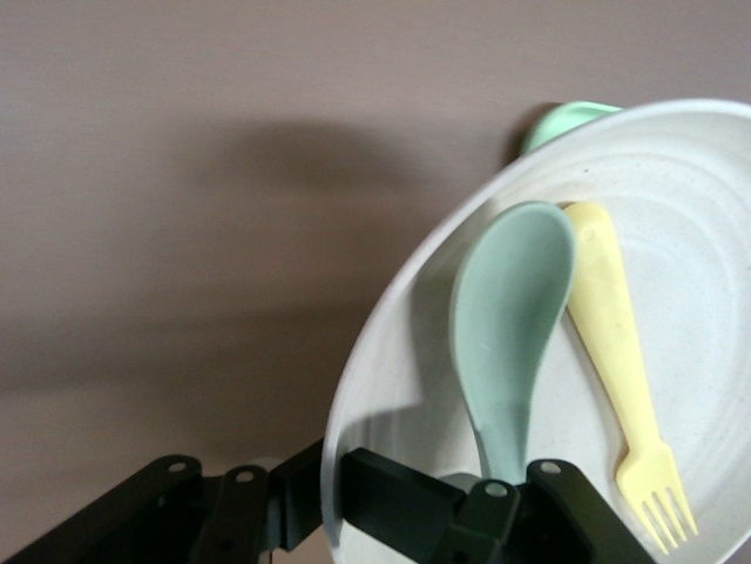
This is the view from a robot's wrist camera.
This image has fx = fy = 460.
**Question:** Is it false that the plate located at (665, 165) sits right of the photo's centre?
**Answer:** no

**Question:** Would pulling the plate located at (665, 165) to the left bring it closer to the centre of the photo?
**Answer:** yes

